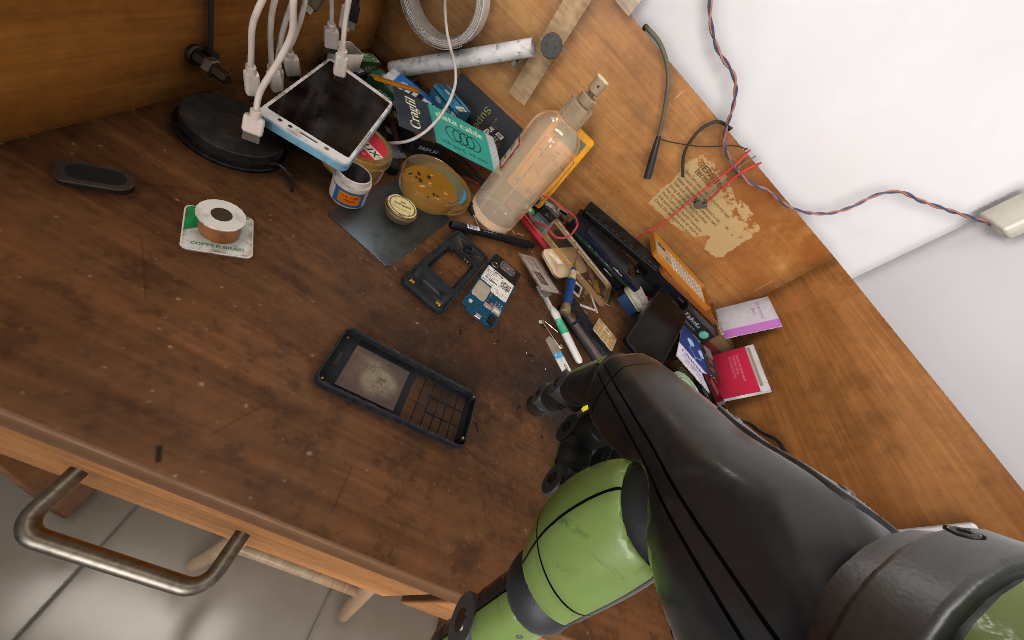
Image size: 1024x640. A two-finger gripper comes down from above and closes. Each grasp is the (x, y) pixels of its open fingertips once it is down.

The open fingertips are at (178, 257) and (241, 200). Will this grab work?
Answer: Yes

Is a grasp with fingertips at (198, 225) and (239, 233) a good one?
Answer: No

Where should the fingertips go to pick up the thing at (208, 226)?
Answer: [[173, 219], [260, 237]]

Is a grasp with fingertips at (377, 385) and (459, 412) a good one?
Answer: No

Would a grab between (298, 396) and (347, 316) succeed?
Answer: No

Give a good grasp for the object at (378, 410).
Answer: [[384, 434], [418, 355]]

